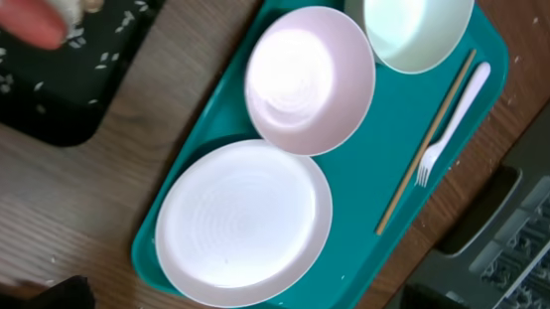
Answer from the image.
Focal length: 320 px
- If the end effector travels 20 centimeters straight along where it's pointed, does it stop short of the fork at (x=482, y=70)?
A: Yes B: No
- A
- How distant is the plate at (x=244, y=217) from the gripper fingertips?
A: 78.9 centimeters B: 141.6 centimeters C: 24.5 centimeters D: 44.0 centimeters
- C
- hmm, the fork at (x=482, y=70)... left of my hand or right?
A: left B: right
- B
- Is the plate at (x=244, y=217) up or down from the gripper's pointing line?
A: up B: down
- B
